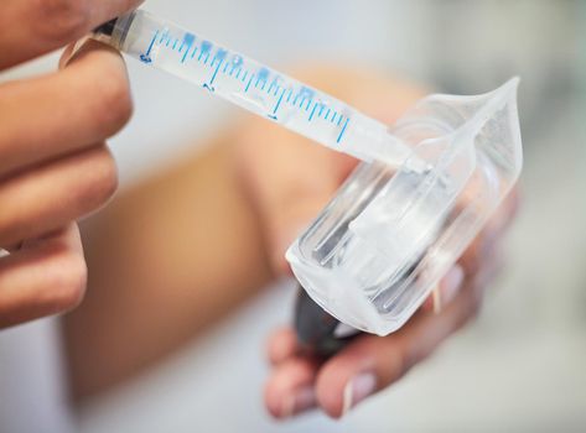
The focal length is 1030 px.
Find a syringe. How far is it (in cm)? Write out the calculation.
Position in the image: (253, 87)
Endpoints: (109, 22), (406, 156)
Apparent size = √((406 − 109)² + (156 − 22)²) = 326 px
Actual size ≈ 7.8 cm
Distance from the camera = focal length × actual size ÷ apparent size = 1030 × 7.8 ÷ 326 = 24.6 cm
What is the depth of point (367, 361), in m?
0.275
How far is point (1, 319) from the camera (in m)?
0.240
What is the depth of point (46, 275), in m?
0.236
